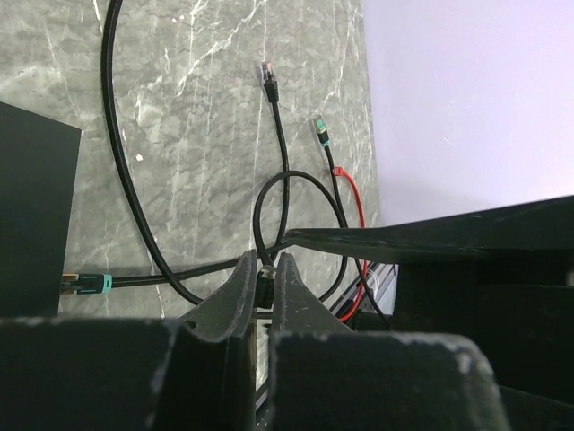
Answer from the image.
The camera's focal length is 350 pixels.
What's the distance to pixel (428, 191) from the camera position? 0.76m
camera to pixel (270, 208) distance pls 0.40m
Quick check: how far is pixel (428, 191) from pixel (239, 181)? 0.54m
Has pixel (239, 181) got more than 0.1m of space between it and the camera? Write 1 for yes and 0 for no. 1
